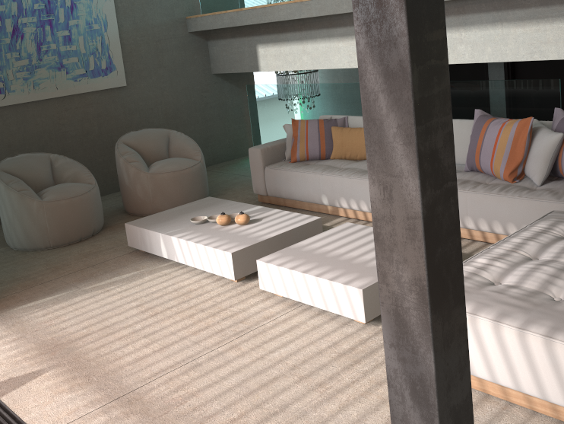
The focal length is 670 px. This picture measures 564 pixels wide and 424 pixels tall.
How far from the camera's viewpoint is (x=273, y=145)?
664cm

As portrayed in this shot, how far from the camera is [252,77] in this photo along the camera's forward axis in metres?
9.19

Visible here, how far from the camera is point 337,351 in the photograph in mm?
3691

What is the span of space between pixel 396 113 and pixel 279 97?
7517mm

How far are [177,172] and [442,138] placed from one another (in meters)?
5.59

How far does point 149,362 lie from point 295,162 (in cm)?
315

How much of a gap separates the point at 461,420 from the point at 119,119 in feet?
23.0

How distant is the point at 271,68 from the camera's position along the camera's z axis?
7849mm

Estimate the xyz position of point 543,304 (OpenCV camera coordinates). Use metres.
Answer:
(1.16, 0.40, 3.07)

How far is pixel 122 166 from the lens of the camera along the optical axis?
6.73 m

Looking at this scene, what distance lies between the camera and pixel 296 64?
7541 millimetres

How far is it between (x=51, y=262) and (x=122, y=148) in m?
1.62

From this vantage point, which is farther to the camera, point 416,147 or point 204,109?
point 204,109

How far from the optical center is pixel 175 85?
8.35 meters

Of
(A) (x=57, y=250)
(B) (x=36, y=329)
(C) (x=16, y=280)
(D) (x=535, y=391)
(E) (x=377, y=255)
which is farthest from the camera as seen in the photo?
(A) (x=57, y=250)

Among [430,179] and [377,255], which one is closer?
[430,179]

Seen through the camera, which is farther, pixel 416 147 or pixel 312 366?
pixel 312 366

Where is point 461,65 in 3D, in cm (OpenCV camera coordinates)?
(218, -177, 805)

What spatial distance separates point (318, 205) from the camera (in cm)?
617

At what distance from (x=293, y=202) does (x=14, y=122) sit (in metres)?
3.14

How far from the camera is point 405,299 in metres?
1.35

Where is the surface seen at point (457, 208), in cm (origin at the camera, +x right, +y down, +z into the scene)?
(35, -1, 134)

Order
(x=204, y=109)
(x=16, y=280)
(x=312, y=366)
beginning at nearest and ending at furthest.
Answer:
(x=312, y=366) < (x=16, y=280) < (x=204, y=109)
